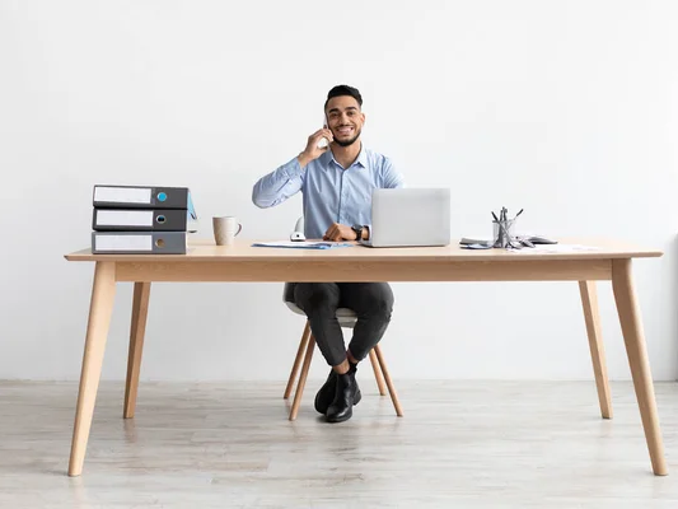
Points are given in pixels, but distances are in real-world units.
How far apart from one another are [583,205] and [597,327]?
89cm

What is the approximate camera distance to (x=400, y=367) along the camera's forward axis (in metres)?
3.87

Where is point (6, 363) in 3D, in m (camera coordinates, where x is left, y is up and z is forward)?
(1.52, -0.50, 3.89)

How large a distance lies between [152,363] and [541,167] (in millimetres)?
1969

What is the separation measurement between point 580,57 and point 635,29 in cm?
27

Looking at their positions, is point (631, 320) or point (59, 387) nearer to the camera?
point (631, 320)

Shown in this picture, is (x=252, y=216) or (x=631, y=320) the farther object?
(x=252, y=216)

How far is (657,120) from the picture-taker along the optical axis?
379 cm

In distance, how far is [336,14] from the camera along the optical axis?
3.78 meters

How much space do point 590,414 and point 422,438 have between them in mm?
747

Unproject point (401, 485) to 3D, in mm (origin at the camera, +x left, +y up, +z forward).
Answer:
(-175, -648, 2393)

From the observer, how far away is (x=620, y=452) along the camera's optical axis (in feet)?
8.86

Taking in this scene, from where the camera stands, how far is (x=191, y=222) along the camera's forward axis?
3.85 m

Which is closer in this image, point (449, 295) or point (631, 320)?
point (631, 320)

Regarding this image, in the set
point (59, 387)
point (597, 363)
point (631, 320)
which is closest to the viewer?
point (631, 320)

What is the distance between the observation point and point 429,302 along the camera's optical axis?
152 inches

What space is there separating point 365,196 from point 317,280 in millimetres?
942

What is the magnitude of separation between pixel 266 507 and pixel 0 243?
2.24 m

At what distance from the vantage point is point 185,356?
12.7 feet

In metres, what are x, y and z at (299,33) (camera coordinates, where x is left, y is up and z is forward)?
(0.18, 0.98, 3.79)

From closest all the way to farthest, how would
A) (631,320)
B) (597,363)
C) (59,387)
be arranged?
(631,320)
(597,363)
(59,387)

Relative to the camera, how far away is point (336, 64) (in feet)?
12.4

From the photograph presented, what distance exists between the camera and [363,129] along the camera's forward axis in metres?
3.81
